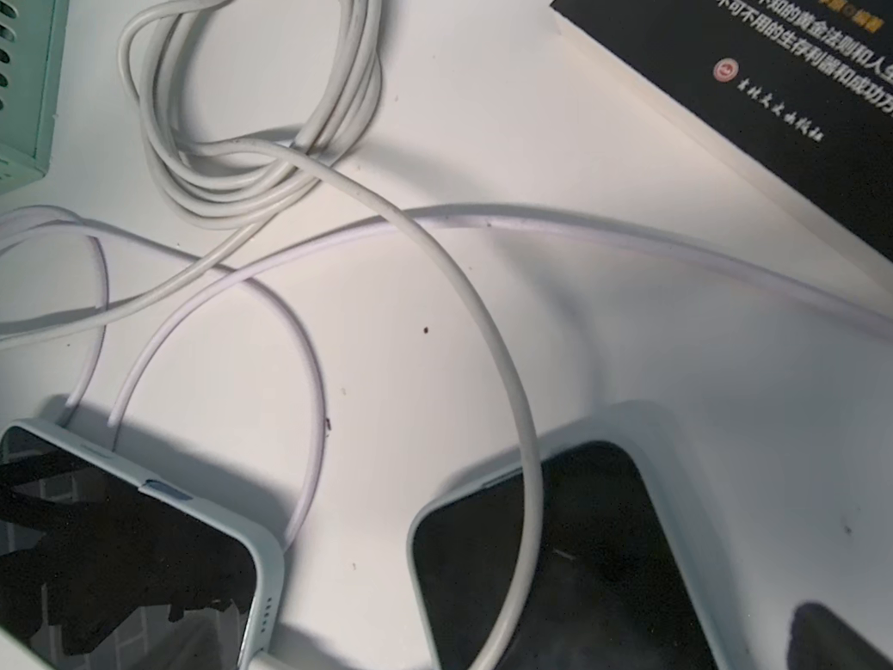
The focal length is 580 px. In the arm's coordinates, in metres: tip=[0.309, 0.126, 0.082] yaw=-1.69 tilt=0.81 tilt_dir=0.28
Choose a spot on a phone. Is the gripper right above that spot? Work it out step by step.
Phone: pixel (106, 556)
Where the gripper would land: (584, 573)
Error right in the image ≈ -0.172 m
Error up in the image ≈ -0.005 m (measured parallel to the ground, though from here the point appears above the landing spot)
Image right, in the arm's axes = (cos(yaw), sin(yaw)) = (cos(-1.69), sin(-1.69)) = (-0.119, -0.993)
Image up, in the arm's axes = (-sin(yaw), cos(yaw)) = (0.993, -0.119)
Move = error right × image right + error up × image up = -0.172 × (-0.119, -0.993) + (-0.005) × (0.993, -0.119) = (0.016, 0.171) m
New position = tip + move = (0.309, 0.126) + (0.016, 0.171) = (0.325, 0.297) m
Length of the move = √(0.016² + 0.171²) = 0.172 m
Lined up (within 0.02 m)? 0.172 ≥ 0.02, so no
